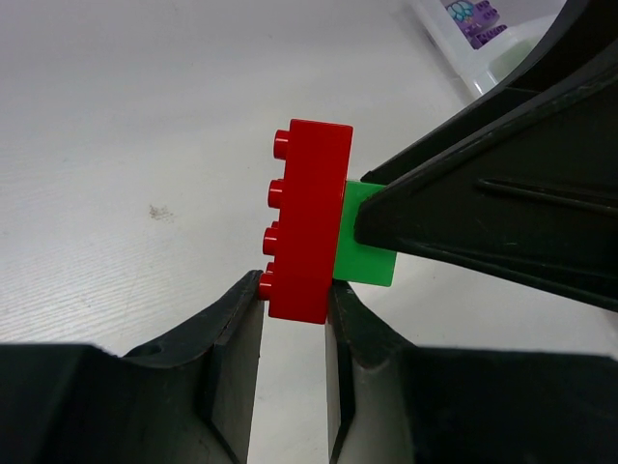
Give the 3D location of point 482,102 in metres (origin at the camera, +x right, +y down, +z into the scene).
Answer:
(0.062, -0.047, 0.130)

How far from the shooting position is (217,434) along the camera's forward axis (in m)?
0.074

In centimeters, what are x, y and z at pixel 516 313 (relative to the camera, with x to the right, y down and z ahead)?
(22.2, 8.0, 39.5)

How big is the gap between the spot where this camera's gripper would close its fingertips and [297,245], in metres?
0.035

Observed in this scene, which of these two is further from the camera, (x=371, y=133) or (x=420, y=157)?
(x=371, y=133)

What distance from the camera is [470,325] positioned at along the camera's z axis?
37.5cm

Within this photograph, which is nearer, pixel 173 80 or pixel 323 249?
pixel 323 249

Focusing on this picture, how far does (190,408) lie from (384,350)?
38mm

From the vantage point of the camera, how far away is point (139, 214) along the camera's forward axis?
1.046 feet

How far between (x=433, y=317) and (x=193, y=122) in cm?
29.8

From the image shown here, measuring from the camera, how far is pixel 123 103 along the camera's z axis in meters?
0.346

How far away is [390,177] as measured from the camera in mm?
140

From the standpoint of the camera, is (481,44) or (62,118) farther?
(481,44)

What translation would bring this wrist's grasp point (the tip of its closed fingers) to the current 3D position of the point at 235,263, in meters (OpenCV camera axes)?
(-0.055, 0.005, 0.179)

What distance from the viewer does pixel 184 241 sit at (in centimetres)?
32.3

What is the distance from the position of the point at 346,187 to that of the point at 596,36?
95 millimetres

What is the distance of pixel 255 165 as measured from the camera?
1.194 feet

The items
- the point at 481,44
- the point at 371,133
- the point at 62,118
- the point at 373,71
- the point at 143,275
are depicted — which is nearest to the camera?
the point at 143,275

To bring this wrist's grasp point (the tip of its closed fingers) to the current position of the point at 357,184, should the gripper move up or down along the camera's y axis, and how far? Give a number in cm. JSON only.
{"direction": "up", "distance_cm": 3.3}

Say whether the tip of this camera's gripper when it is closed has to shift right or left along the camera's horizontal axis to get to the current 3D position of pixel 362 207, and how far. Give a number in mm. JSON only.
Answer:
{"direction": "right", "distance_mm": 22}

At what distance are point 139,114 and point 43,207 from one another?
11.6 cm

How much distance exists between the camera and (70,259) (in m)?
0.293

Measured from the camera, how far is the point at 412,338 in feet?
1.159

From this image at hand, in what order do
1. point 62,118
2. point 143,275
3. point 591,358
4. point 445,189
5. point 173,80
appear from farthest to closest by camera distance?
point 173,80
point 62,118
point 143,275
point 445,189
point 591,358

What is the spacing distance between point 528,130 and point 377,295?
0.906 feet

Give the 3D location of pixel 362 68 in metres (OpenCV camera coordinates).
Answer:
(0.068, -0.199, 0.442)

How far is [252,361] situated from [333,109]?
34.6 cm
